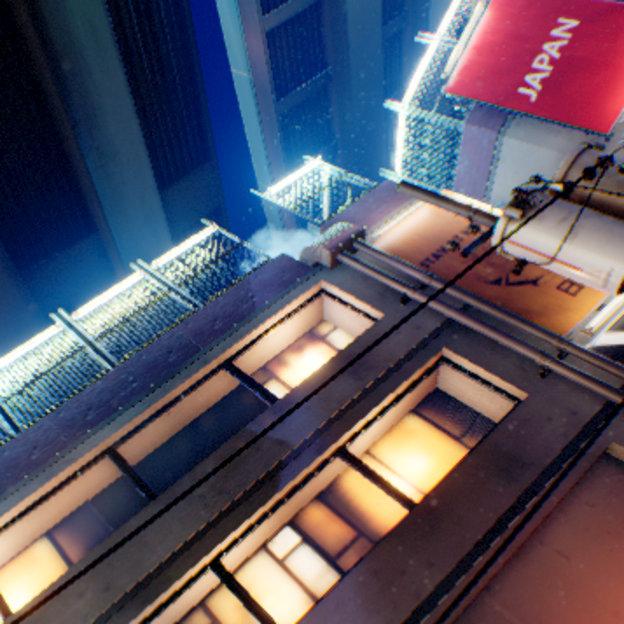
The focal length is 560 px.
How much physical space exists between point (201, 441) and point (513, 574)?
5789 millimetres

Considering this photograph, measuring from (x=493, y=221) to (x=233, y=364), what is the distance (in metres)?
5.07

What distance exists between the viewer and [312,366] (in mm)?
11852

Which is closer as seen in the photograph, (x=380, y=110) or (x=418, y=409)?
(x=418, y=409)

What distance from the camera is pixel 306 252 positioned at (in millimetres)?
12744

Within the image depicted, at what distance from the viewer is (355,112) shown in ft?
96.4

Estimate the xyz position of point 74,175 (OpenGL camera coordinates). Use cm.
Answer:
(-949, 529, -2224)

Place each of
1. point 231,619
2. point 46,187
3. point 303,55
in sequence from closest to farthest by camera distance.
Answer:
1. point 231,619
2. point 46,187
3. point 303,55

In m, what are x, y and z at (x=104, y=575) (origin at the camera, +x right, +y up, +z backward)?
(-3.10, -3.94, -7.51)

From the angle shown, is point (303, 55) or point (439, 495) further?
point (303, 55)

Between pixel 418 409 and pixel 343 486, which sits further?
pixel 418 409

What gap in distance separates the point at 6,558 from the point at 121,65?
57.3ft

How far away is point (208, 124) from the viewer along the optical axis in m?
26.3

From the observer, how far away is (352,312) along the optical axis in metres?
12.1

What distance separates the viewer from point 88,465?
30.1ft

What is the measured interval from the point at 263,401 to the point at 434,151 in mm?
28507

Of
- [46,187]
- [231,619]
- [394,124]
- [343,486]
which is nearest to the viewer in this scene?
[231,619]

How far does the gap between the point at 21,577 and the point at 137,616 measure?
2.93 m

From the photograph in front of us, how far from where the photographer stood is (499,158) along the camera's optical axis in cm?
1625

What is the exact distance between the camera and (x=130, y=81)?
22.7m

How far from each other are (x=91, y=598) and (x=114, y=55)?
18586 millimetres

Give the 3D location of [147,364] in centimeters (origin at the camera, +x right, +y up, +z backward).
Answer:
(-327, -106, -1073)

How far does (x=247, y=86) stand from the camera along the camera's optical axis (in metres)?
27.6
